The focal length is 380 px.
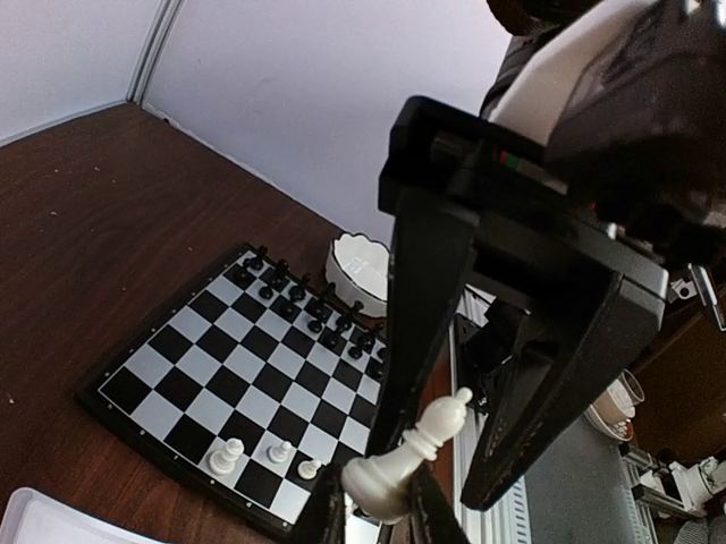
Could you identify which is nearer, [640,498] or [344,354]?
[344,354]

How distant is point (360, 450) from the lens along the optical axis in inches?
13.17

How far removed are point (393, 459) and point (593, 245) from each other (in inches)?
2.90

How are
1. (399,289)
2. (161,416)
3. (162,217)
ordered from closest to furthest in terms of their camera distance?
(399,289)
(161,416)
(162,217)

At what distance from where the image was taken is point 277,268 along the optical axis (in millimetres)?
436

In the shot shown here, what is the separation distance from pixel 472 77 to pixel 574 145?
0.600 metres

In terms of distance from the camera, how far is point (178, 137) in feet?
1.853

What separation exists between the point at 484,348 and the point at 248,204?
1.350 ft

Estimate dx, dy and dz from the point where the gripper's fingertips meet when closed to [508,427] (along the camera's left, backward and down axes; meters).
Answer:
(-0.044, -0.022, -0.005)

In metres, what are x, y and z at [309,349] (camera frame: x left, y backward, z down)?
(0.067, -0.391, 0.070)

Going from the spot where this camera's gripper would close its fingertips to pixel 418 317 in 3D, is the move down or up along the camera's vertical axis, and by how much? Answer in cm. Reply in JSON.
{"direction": "up", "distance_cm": 4.4}

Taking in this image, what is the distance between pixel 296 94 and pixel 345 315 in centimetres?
39.6

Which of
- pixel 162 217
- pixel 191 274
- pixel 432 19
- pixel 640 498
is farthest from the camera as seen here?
pixel 640 498

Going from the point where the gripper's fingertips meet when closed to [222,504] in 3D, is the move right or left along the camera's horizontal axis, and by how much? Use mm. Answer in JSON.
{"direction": "left", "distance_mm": 116}

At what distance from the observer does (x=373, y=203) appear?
2.230ft

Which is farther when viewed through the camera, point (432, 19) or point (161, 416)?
point (432, 19)

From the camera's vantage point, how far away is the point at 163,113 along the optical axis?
619mm

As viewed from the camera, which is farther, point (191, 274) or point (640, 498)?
point (640, 498)

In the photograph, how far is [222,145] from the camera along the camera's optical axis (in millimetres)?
648

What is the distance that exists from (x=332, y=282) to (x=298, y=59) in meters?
0.388

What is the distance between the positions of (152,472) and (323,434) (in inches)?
6.07

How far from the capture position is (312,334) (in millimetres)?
408

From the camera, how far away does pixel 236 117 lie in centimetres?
61.9

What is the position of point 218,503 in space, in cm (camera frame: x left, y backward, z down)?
(11.8, -24.1, 16.8)

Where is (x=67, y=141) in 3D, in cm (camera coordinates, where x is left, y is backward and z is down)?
(43.3, -39.5, -20.1)

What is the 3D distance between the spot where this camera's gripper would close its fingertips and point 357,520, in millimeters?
236

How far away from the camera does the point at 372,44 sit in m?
0.535
